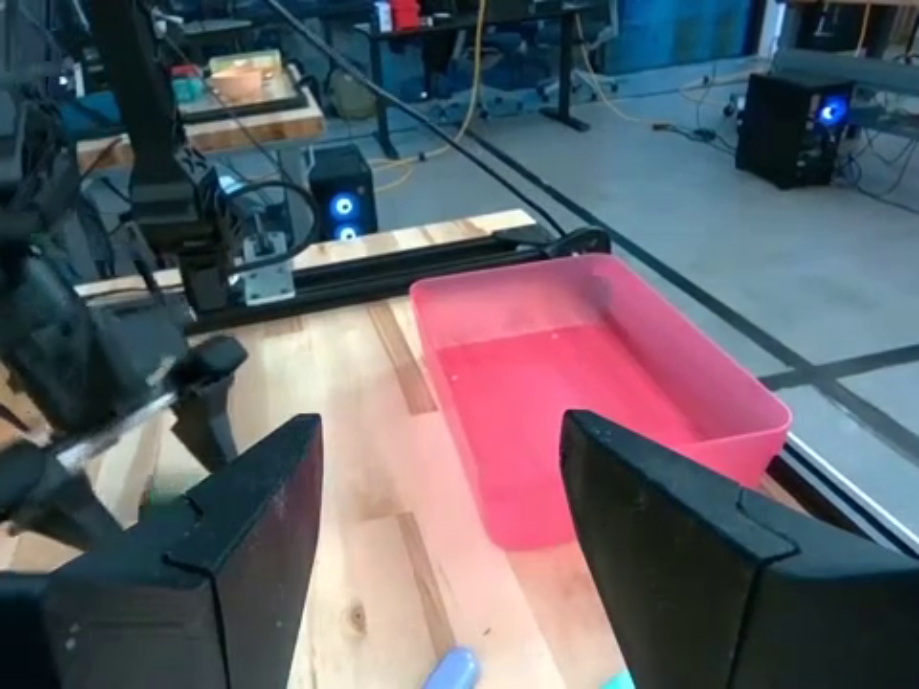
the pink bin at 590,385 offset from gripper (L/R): 15cm right
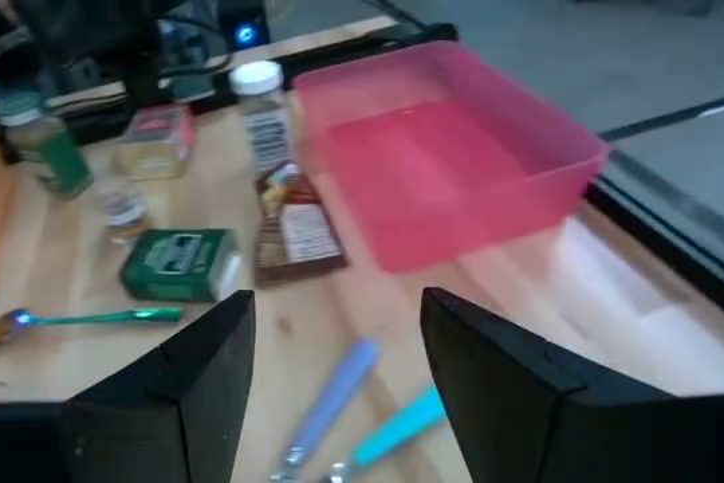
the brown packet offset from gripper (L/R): 2cm left
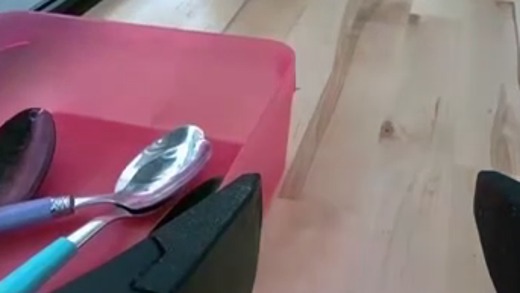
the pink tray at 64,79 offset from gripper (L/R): 17cm left
